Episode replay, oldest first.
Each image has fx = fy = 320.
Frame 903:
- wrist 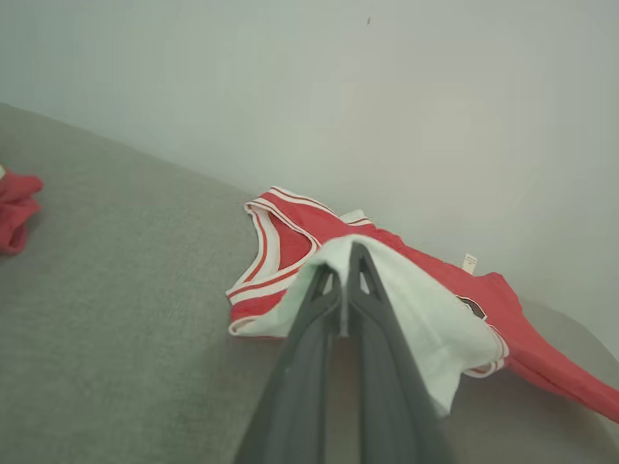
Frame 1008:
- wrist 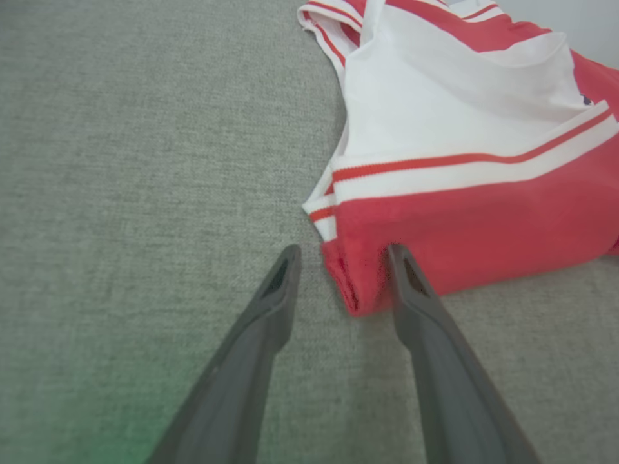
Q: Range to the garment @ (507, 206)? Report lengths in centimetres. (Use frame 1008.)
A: 10.8
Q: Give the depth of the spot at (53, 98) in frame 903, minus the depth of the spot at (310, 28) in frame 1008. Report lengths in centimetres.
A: 29.8
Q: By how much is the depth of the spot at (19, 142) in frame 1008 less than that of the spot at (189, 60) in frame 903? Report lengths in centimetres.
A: 35.6
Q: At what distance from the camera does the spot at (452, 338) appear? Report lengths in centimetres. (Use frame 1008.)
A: 6.9
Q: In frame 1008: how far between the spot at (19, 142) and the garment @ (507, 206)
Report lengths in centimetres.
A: 17.2
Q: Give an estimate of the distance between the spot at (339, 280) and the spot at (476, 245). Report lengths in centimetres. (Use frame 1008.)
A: 5.3
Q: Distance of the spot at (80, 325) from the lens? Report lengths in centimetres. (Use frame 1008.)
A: 8.7
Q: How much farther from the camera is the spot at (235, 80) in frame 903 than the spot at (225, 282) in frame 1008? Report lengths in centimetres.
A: 38.3
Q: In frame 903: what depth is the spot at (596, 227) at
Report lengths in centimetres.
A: 61.6
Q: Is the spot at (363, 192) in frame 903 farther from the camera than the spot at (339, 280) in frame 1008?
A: Yep.
